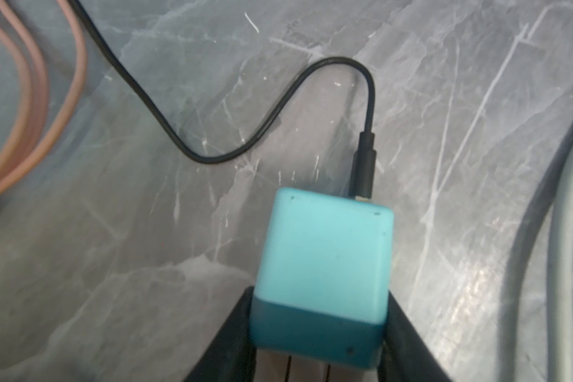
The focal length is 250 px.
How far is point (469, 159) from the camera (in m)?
0.107
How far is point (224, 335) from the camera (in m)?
0.070
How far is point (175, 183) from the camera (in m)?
0.108
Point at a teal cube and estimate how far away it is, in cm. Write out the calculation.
Pixel: (319, 306)
Opposite edges: (260, 266), (388, 289)
Size in the image = √((388 − 260)² + (289 − 266)²) = 130 px
True size ≈ 3.9 cm
Depth = focal length × true size ÷ size in the image = 250 × 3.9 ÷ 130 = 7.5 cm
